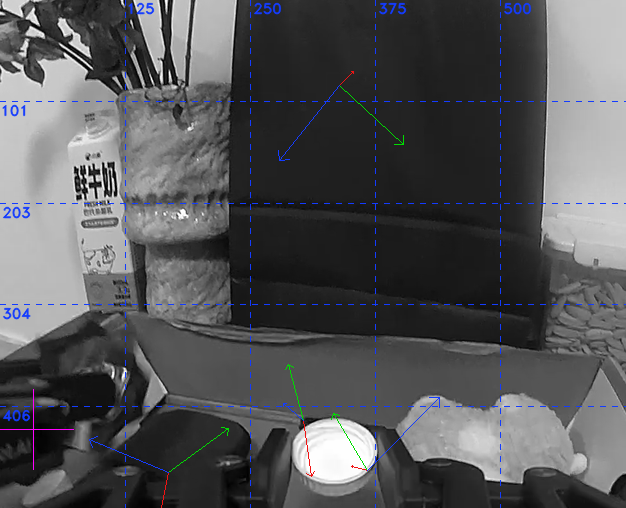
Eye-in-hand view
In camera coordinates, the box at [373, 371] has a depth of 288 millimetres.
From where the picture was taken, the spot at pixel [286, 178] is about 391 millimetres away.
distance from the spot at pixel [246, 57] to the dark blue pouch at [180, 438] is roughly 302 millimetres
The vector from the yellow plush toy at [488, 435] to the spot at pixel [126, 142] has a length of 395 millimetres.
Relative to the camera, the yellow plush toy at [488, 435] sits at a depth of 206 millimetres.
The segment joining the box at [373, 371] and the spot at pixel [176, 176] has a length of 253 millimetres.
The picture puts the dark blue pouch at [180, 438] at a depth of 254 millimetres.
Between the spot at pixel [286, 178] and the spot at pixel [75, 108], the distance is 426 millimetres.
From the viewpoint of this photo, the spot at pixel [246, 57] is 381 millimetres away.
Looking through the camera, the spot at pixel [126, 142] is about 427 millimetres away.
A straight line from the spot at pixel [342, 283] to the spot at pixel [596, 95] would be 295 millimetres long.
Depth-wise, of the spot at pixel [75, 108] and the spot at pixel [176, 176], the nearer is the spot at pixel [176, 176].
